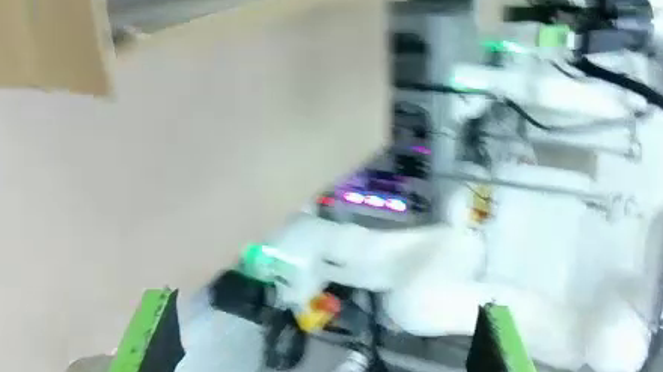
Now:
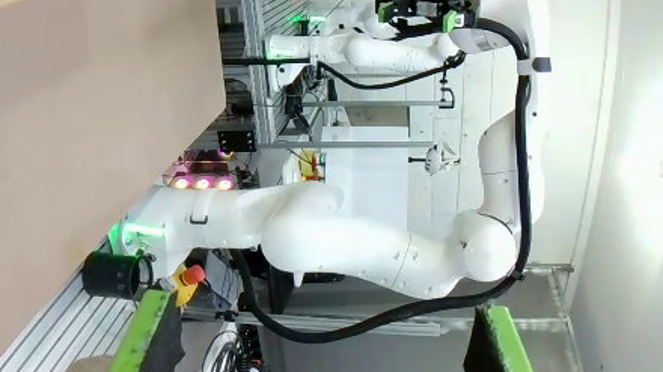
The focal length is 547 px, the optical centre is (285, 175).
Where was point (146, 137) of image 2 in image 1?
[289, 172]
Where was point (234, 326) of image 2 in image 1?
[361, 357]
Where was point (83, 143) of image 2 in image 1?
[215, 176]
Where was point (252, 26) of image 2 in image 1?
[437, 52]
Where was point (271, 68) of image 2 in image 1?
[454, 97]
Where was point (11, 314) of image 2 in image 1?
[112, 327]
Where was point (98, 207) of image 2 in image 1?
[224, 236]
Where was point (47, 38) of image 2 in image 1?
[184, 75]
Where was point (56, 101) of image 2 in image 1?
[188, 136]
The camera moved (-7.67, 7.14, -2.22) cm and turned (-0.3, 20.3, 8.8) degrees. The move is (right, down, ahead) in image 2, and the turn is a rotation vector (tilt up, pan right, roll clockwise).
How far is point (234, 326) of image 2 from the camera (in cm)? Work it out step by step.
Match in image 1: (361, 357)
Lens distortion: too large to triangulate
Estimated depth ~ 129.9 cm
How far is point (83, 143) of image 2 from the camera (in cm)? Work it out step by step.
Match in image 1: (215, 176)
Lens distortion: too large to triangulate
Estimated depth ~ 65.7 cm
